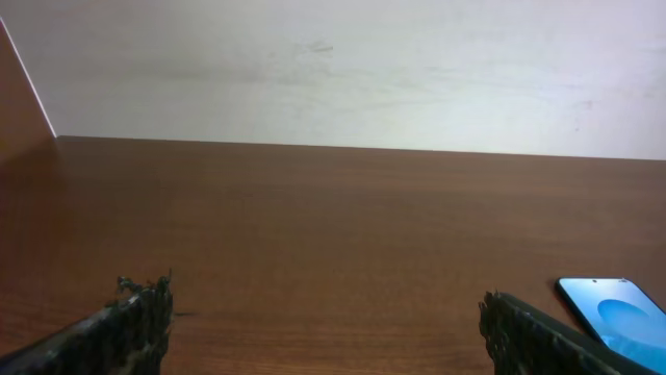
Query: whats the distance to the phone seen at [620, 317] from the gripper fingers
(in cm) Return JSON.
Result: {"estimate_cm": 33.4}
